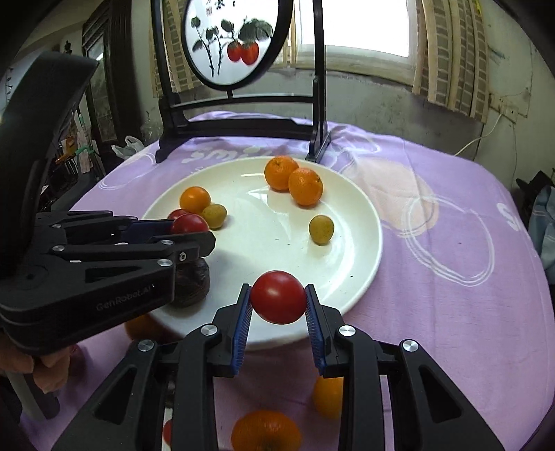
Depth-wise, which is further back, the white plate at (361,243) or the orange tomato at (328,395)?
white plate

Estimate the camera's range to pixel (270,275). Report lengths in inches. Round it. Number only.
4

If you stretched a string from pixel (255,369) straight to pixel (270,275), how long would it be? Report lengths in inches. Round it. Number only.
3

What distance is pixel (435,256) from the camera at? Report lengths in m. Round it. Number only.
0.19

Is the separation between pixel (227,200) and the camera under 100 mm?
no

